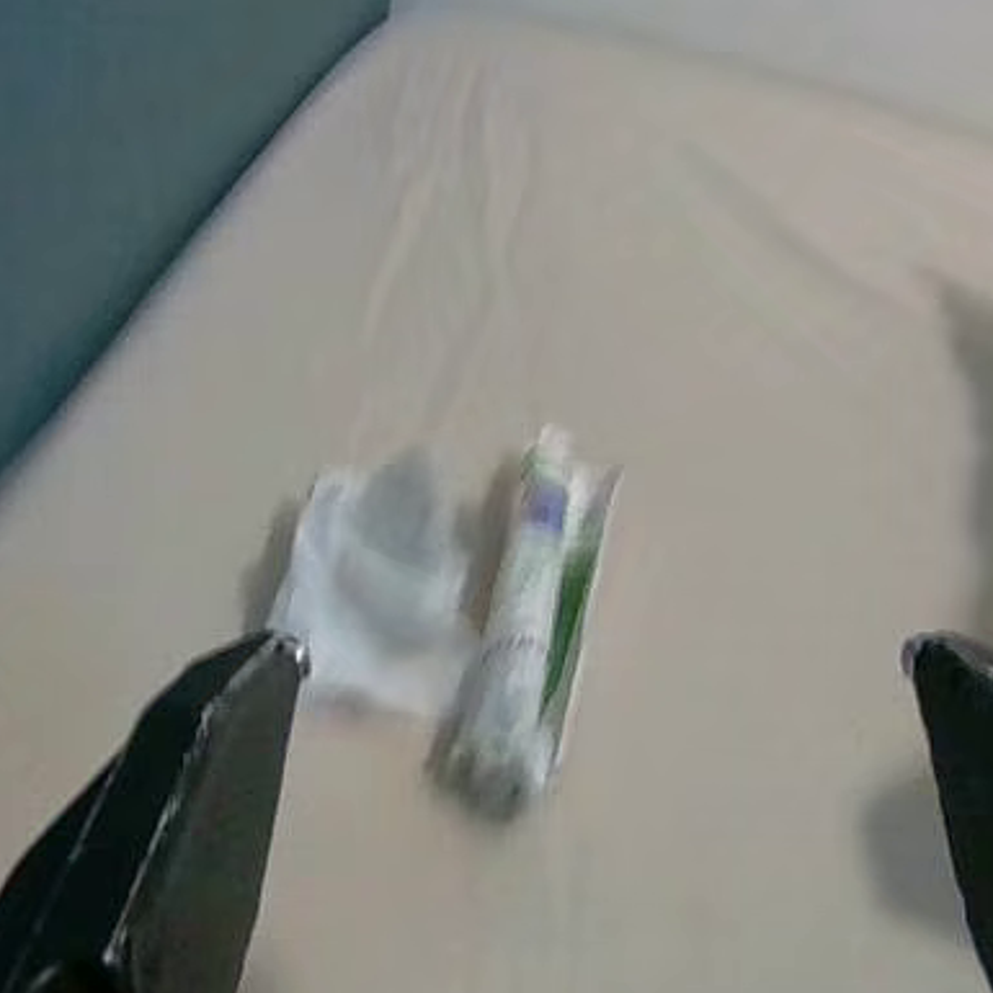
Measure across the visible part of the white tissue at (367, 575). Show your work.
True size ≈ 5.0 cm
Edge pixels: (289, 562), (462, 591)
Size in the image = sqrt((462 - 289)^2 + (591 - 562)^2) = 175 px
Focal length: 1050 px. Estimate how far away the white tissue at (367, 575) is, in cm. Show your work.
Depth = focal length * true size / size in the image = 1050 * 5.0 / 175 = 30.0 cm
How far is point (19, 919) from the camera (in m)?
0.069
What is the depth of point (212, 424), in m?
0.358
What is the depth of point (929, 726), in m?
0.108
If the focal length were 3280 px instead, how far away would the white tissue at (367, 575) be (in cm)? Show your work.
Depth = focal length * true size / size in the image = 3280 * 5.0 / 175 = 93.7 cm
